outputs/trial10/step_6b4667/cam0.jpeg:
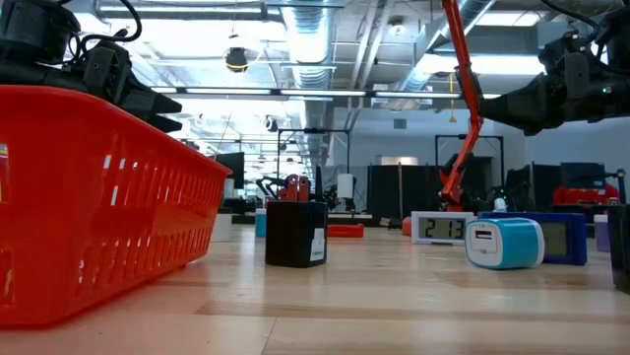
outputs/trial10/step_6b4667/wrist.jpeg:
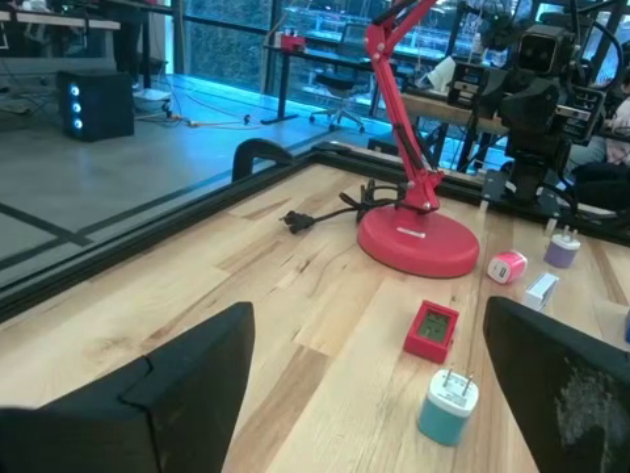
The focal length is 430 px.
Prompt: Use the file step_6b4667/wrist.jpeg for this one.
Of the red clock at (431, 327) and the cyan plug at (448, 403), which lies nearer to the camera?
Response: The cyan plug.

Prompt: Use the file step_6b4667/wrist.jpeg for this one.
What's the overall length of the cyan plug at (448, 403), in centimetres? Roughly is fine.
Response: Around 5 cm.

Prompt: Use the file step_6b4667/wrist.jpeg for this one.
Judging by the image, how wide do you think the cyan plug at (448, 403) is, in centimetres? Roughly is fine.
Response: Around 3 cm.

